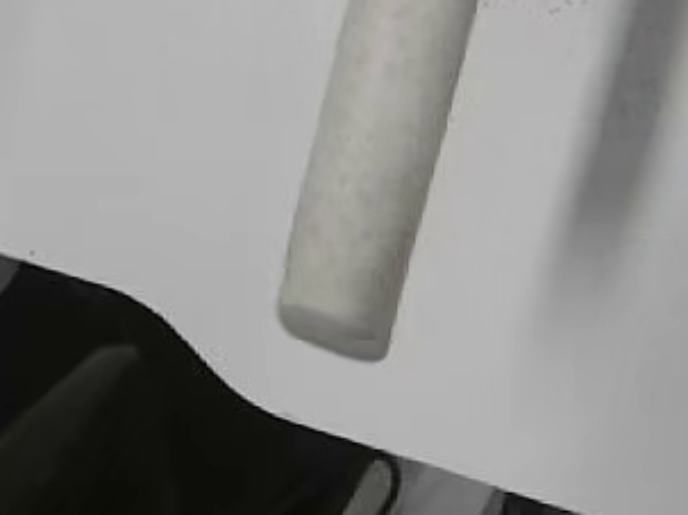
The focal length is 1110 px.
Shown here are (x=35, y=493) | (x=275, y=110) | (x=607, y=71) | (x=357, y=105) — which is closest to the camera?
(x=35, y=493)

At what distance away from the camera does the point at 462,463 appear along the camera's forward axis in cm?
34.1

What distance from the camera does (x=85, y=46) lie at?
0.337 metres

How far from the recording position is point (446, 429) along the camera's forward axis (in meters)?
0.339

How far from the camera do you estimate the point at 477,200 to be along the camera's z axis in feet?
1.044

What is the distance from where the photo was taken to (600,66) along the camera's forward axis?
29.9 centimetres

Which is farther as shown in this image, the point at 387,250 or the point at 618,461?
the point at 618,461

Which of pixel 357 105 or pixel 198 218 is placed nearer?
pixel 357 105

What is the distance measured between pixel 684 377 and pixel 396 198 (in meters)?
0.176

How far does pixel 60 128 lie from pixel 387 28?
0.673 ft

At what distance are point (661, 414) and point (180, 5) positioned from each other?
0.602ft

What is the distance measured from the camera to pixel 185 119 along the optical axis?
33.5 centimetres

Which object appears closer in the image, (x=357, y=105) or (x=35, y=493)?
(x=35, y=493)

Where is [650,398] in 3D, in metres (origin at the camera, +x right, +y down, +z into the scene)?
(0.089, 0.041, 0.320)

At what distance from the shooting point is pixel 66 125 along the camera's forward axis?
346 mm

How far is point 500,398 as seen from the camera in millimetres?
332

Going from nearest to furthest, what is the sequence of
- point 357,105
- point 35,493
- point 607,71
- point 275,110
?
point 35,493 → point 357,105 → point 607,71 → point 275,110

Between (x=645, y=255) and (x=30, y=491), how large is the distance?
244 millimetres

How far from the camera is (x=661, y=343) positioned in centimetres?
31.5

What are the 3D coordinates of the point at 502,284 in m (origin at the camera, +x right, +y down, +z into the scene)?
(0.046, 0.008, 0.323)

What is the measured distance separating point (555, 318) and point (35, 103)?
16.9 centimetres

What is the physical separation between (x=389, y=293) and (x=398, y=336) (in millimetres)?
162

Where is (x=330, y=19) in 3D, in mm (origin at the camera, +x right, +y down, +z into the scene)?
(-4, -68, 316)
